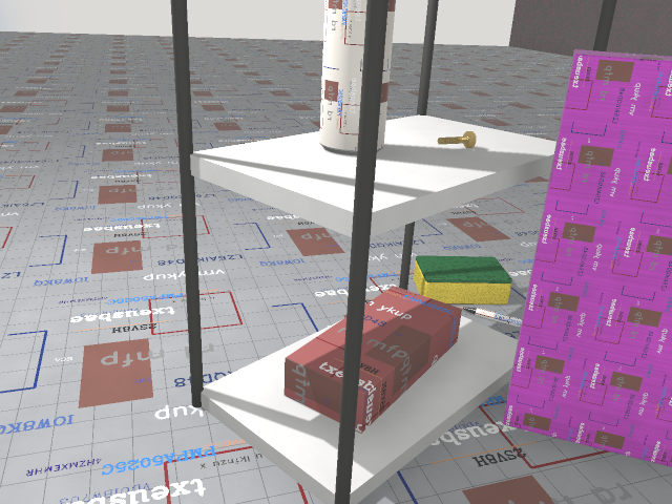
is the box located at (387,355) nearer to camera compared to the sponge located at (462,279)
Reply YES or NO.
YES
What's the distance to the point at (594,109) from the camera position, in centimeters? Leave out the unit.
42.8
Looking at this photo, what's the depth of the bolt located at (465,140), in centimeters? Leave out the unit.
51.7
Distance of the point at (646,207) from the lens, in centimeters? Leave out the unit.
43.9
distance camera the point at (357,345)
In centimeters, please. Leave out the unit.
37.7
Hey, which is nearer the camera, the point at (300,125) or the point at (474,204)?
point at (474,204)
Is the point at (11,381) more remote from the camera than the point at (163,215)? Reply YES or NO.
NO
